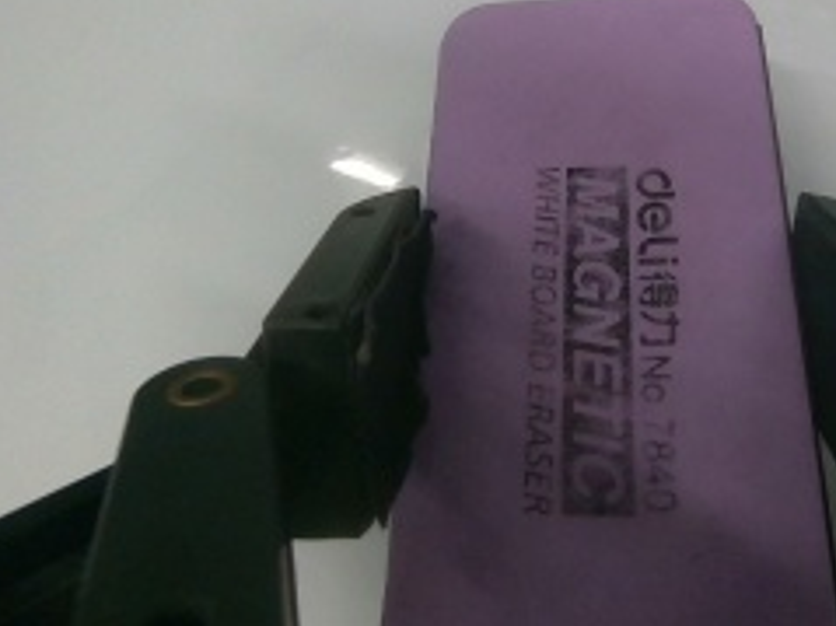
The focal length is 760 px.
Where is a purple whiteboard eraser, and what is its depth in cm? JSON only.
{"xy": [610, 508], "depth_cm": 7.7}
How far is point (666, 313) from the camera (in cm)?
8.5
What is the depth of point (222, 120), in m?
0.16
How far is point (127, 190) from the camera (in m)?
0.15
